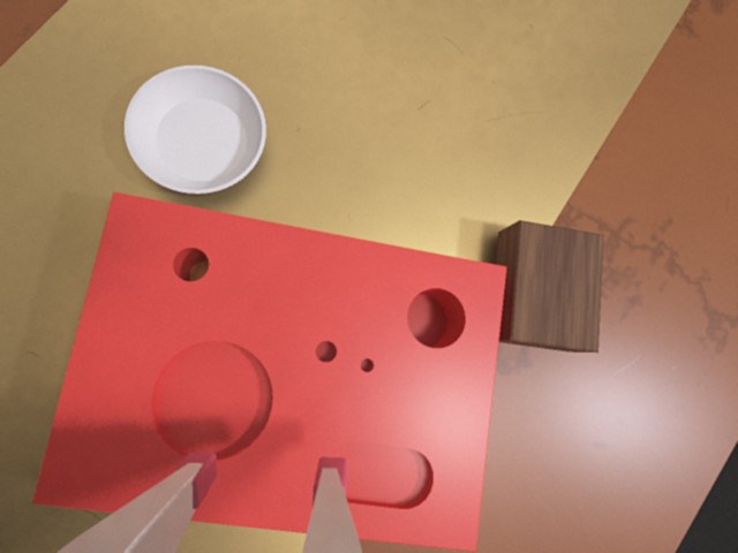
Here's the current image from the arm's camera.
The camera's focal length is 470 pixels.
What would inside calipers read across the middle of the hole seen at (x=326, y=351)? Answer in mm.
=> 10
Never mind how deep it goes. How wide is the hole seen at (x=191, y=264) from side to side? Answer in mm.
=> 15
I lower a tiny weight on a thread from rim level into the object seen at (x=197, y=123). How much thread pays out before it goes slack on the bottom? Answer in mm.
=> 13
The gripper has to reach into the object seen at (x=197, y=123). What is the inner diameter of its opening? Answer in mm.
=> 63
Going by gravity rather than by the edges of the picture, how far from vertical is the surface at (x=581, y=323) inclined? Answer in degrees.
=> 90
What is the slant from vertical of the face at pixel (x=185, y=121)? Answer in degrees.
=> 90
